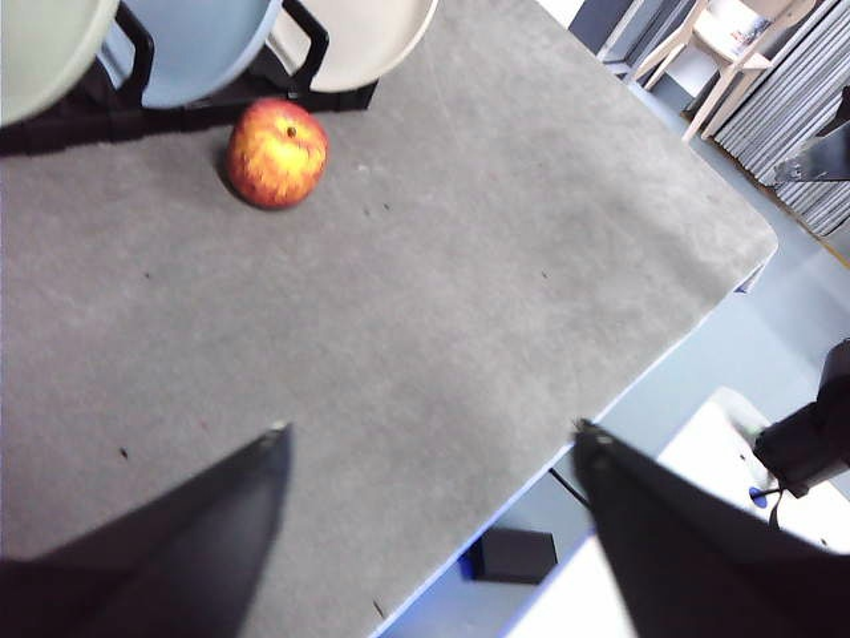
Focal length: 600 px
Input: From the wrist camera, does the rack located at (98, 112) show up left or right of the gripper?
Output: That's left.
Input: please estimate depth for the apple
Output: I'd say 42.5 centimeters.
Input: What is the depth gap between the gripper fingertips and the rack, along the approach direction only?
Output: Around 33.3 centimeters to go.
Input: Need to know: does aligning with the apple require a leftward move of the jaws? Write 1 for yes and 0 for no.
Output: 1
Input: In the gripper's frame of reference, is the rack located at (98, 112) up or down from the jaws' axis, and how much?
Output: It's 5.9 centimeters up.
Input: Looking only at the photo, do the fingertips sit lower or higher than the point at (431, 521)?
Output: The fingertips are higher in the photo.
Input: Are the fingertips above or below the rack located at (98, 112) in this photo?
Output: The fingertips appear below the rack located at (98, 112) in the photo.
